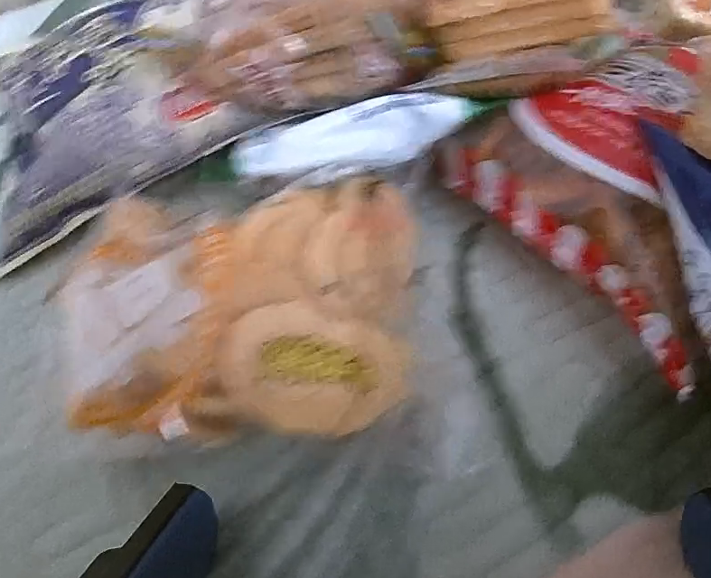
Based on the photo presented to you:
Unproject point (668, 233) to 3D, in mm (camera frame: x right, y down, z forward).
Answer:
(84, -16, 134)

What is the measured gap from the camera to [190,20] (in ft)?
0.675

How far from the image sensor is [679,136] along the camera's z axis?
0.125 m

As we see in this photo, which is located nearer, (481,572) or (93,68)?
(481,572)

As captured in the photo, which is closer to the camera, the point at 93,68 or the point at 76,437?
the point at 76,437

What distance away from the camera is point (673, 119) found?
136mm

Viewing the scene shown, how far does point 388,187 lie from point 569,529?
0.348ft

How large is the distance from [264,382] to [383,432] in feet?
0.120

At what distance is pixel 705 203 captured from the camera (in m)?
0.112

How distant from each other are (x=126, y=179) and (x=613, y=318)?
18.3cm

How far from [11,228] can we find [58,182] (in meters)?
0.030

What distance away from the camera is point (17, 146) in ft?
0.663

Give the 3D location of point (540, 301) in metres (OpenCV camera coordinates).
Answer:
(0.056, 0.003, 0.164)

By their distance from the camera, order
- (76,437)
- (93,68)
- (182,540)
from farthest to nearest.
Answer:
(93,68)
(76,437)
(182,540)

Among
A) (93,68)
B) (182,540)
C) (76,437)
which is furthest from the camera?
(93,68)

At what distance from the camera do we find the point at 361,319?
0.438 feet

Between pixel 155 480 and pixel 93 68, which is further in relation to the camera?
pixel 93 68

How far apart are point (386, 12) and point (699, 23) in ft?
0.459

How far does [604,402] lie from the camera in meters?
0.139

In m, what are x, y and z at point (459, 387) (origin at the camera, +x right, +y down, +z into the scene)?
(0.028, 0.026, 0.146)

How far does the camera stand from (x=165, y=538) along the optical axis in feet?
0.311

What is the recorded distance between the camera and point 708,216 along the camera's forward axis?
11.0 centimetres

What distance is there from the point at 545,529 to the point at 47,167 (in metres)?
0.214
